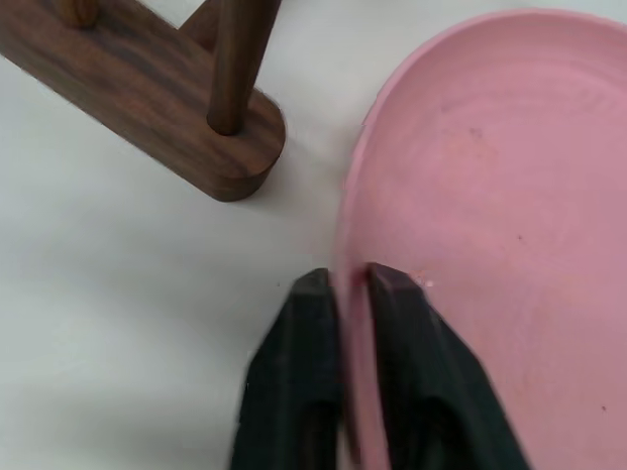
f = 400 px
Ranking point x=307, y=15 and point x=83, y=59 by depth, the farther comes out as point x=307, y=15.
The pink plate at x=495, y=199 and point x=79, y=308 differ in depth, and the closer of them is point x=79, y=308.
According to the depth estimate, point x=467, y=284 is 115 millimeters from the camera.
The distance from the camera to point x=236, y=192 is 115 millimeters.
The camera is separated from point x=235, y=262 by 117 millimeters.
